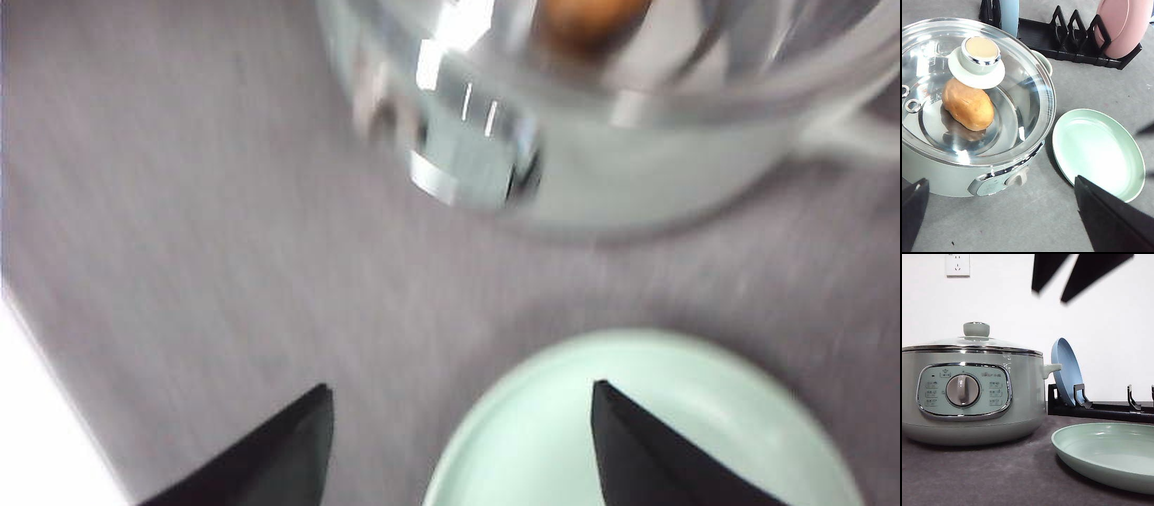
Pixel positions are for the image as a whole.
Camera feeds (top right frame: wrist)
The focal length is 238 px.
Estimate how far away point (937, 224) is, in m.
0.346
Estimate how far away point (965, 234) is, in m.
0.350
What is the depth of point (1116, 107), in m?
0.591
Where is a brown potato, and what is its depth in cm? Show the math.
Position in the image: (968, 105)
Edges: (942, 96), (993, 117)
Span in the image = √((993 - 942)² + (117 - 96)²) = 55 px
Physical span ≈ 8.4 cm
Depth = focal length · physical span / span in the image = 238 · 8.4 / 55 = 36.3 cm
